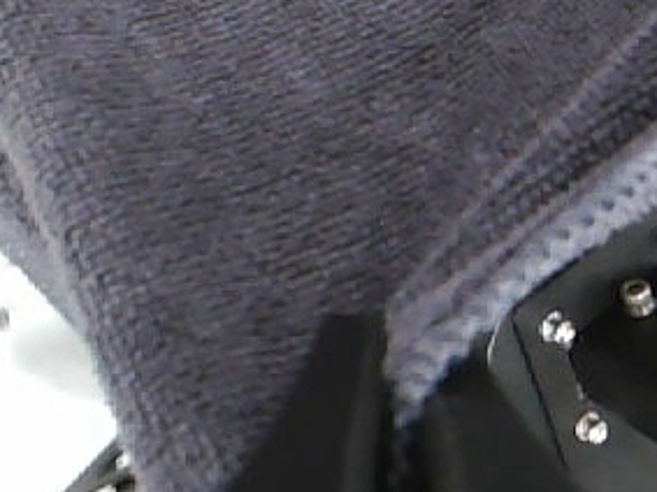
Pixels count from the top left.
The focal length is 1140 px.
I'd like the distance from the camera to pixel (x=558, y=476). I need it in millimetres. Number only. 88
With pixel (x=467, y=400) as zero, what's the depth of pixel (x=616, y=275) in millimetres? Number only. 226
In the actual world, pixel (x=616, y=275) is how far from pixel (x=558, y=476) in millimetres? Number only. 246
Does pixel (x=395, y=337) sit beyond the 150 mm mark from the camera? No.
Range to pixel (x=567, y=432) in millimetres? Number only. 339
Which is farther away in this picture, pixel (x=616, y=258) or pixel (x=493, y=479)? pixel (x=616, y=258)
How far is pixel (x=493, y=479) from pixel (x=395, y=337) in millimetres? Number only. 25
